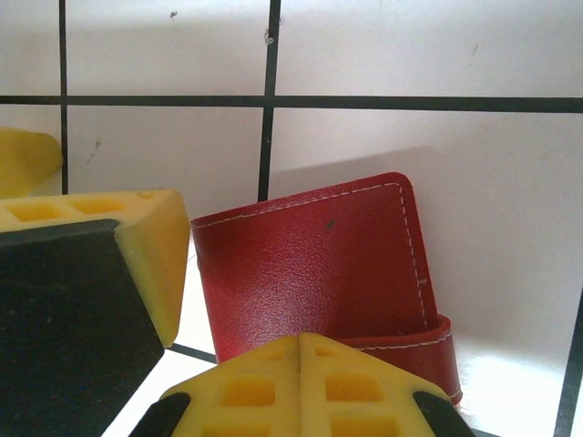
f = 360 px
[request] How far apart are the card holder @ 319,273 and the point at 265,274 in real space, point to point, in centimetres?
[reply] approximately 1.7 cm
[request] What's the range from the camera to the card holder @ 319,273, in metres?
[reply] approximately 0.107 m
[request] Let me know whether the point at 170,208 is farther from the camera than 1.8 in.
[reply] yes
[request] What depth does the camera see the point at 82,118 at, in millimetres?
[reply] approximately 155 mm
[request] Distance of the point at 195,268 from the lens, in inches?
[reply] approximately 5.6 in
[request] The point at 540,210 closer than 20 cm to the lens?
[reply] yes
